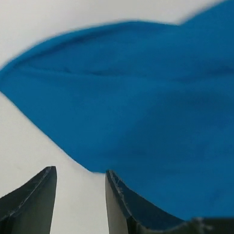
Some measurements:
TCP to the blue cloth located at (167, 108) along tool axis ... 15.5 cm.
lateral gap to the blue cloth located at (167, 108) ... Right 10.7 cm.
